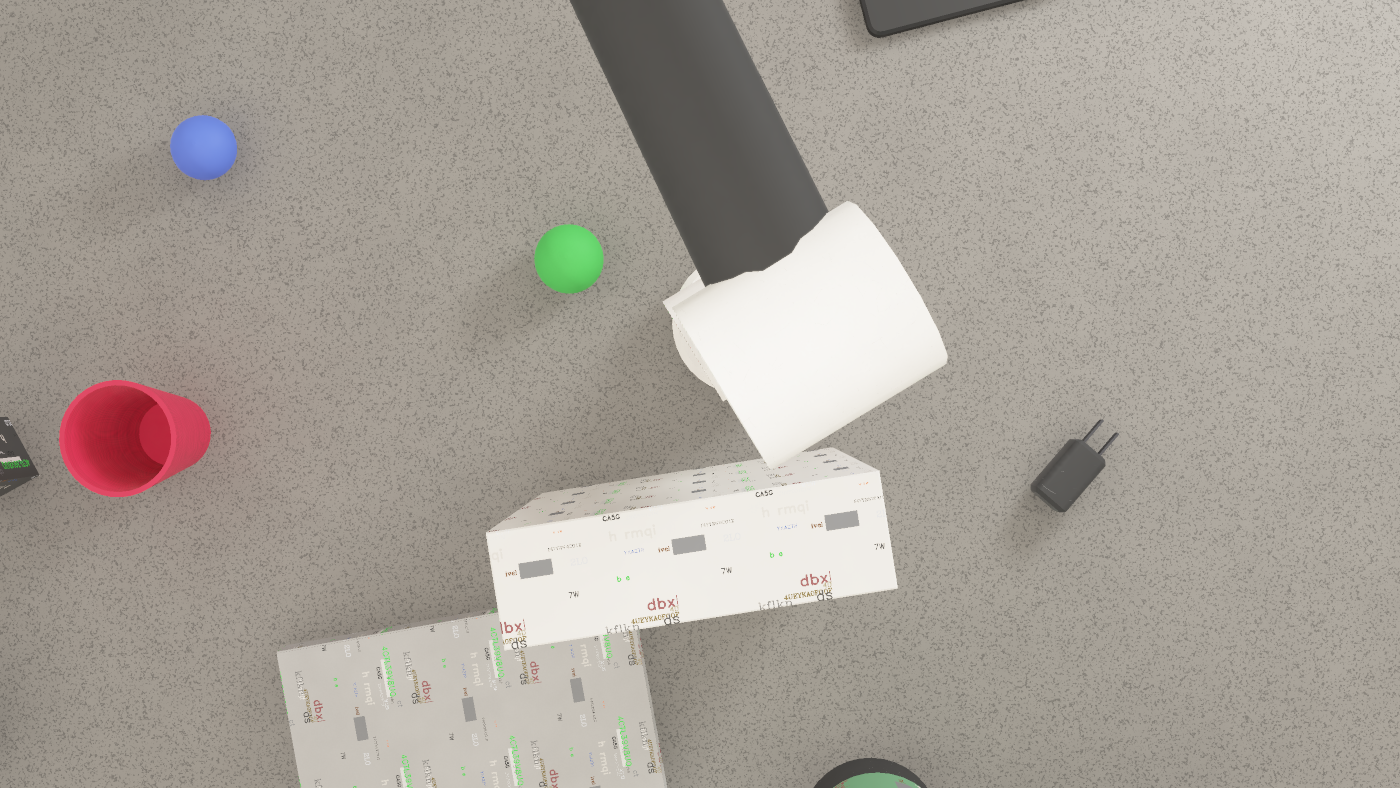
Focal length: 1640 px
- Please compare the ball at (203, 147) and the box at (690, 547) and say which is nearer to the camera.
- It looks like the box is nearer.
- From this vantage point, how far off is the plug at (1070, 472)? In centimetres, please.
- Approximately 101.5cm.
- I'm wondering how far the plug at (1070, 472) is from the point at (1346, 470). In centimetres, please.
- Around 18.2cm, point to point.
- Measure the box at (690, 547) to the ball at (203, 147), straight line. In centimetres, please.
- Close to 43.9cm.
- Is the point at (593, 644) at less than 200cm from the camera?
- yes
- Please determine how far apart the point at (638, 736) and the point at (593, 644) are. In centimetres, please.
- My estimate is 6.3cm.
- Distance of the point at (200, 151) relative to the point at (1363, 467)? In centimetres, please.
- Roughly 75.1cm in a straight line.
- Tell me: the point at (840, 251) or the point at (29, 502), which is nearer the camera?
- the point at (840, 251)
